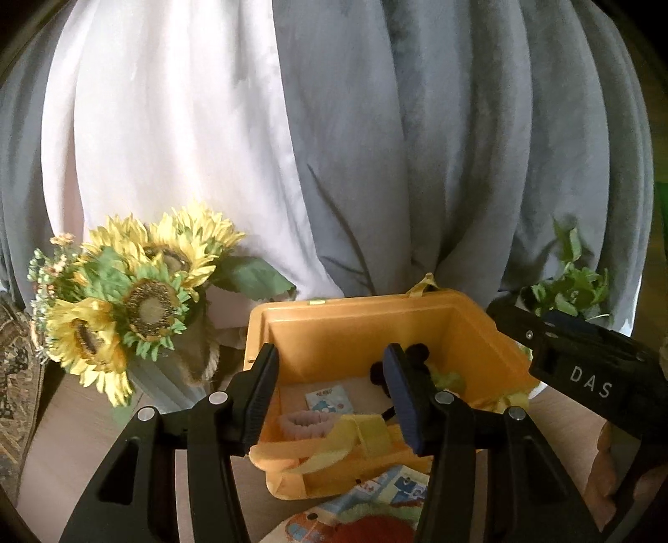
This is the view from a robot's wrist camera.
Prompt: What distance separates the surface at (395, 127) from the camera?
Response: The depth is 24.6 cm.

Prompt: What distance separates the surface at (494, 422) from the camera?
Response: The depth is 6.5 cm.

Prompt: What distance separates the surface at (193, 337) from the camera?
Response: The depth is 23.8 cm.

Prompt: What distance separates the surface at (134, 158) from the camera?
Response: The depth is 23.5 cm.

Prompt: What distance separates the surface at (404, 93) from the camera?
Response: The depth is 23.8 cm.

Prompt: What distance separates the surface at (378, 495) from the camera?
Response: The depth is 19.6 cm.

